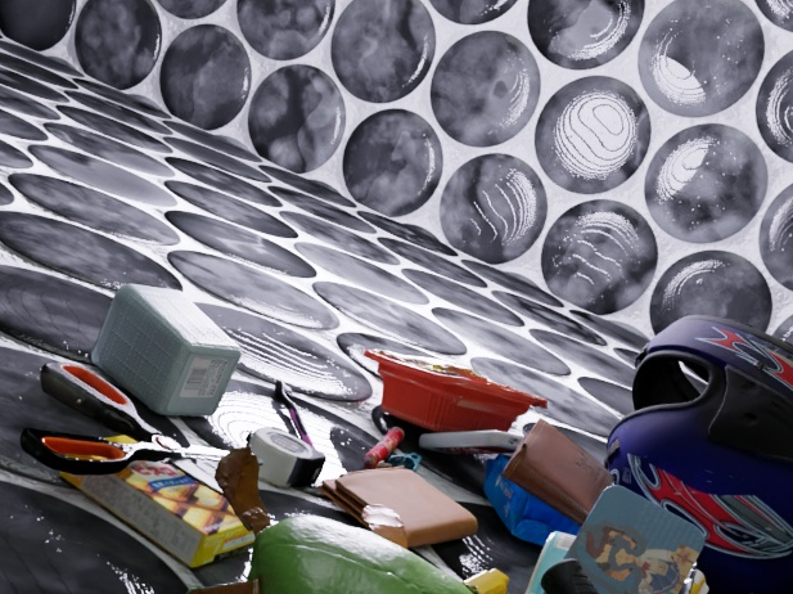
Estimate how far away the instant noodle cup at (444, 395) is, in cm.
137.3
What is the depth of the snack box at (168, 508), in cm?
90.1
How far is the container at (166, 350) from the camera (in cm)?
113.5
